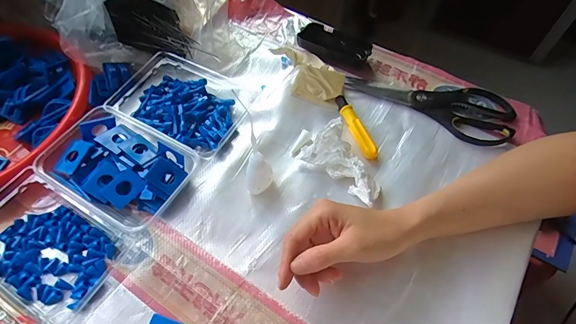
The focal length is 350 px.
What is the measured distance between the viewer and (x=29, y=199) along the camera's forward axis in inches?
16.43

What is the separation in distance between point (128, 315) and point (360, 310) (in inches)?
9.05

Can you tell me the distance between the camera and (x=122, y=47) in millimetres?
492

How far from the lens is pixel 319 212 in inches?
12.69

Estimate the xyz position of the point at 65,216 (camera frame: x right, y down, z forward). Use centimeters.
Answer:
(-25.2, 6.2, 39.2)

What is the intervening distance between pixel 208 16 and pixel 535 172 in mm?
482

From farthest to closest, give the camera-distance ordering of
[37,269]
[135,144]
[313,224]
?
[135,144] → [37,269] → [313,224]

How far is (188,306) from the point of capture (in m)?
0.345

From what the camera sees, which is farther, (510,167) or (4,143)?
(4,143)

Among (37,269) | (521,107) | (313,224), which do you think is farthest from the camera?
(521,107)

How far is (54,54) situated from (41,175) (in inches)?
8.75

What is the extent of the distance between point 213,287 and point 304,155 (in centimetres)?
17.9

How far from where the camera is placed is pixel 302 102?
48.2 cm

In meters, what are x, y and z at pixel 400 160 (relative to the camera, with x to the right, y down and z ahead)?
(0.141, -0.003, 0.436)

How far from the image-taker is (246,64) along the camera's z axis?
533mm

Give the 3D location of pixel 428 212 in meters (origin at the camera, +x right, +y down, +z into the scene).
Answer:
(0.136, 0.049, 0.335)

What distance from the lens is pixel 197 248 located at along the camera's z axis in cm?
37.6

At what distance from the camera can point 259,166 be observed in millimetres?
370

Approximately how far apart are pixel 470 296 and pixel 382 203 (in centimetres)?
12.8

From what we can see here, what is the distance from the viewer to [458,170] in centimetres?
43.2

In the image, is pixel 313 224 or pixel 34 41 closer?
pixel 313 224

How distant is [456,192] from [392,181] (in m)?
0.082

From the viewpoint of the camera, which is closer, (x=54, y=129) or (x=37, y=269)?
(x=37, y=269)
